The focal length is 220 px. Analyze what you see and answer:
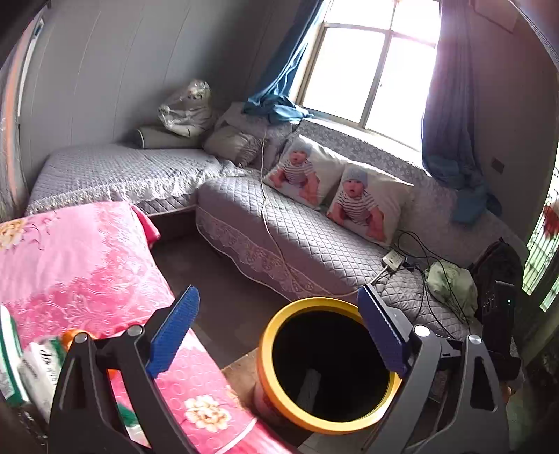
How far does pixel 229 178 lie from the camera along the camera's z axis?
1.169 metres

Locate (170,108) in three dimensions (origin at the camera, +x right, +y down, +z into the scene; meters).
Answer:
(-0.851, -0.924, 1.331)

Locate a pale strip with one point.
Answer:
(307, 384)

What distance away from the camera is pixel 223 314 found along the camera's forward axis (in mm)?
904

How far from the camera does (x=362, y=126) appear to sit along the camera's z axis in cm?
157.9

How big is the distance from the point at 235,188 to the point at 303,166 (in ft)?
1.350

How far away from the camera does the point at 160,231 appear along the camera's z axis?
3.417 ft

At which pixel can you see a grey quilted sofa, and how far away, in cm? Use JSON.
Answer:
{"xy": [297, 238], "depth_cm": 80.2}

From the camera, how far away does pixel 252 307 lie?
3.232 ft

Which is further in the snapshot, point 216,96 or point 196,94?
point 216,96

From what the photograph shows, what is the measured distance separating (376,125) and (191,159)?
148.9 cm

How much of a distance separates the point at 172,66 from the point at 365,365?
221.9 centimetres

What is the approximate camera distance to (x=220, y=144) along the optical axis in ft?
5.042

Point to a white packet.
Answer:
[38, 363]

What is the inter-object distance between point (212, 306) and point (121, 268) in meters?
0.714

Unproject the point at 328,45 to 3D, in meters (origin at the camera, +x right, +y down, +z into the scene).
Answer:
(0.486, -1.796, 1.516)

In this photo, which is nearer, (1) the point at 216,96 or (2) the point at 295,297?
(2) the point at 295,297

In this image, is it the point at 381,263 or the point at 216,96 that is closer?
the point at 381,263

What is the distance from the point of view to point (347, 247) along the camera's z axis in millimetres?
873

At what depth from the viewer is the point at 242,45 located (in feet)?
5.367

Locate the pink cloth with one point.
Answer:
(87, 262)

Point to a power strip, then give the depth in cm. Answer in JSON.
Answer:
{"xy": [394, 258], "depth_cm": 87.9}
